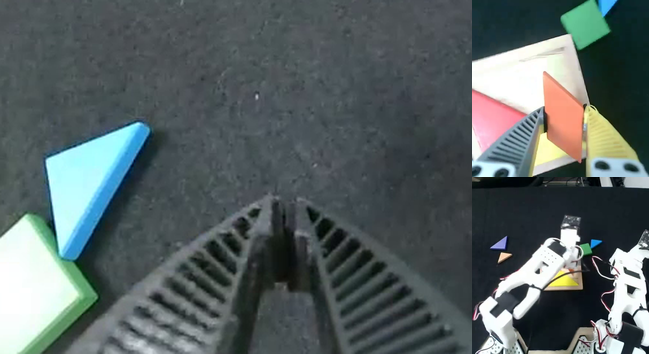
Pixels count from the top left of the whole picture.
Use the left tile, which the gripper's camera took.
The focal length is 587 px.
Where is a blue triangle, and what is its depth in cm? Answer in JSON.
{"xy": [91, 180], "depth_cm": 18.5}
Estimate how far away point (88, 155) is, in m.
0.188
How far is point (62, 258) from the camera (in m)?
0.180
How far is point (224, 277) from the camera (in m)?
0.105
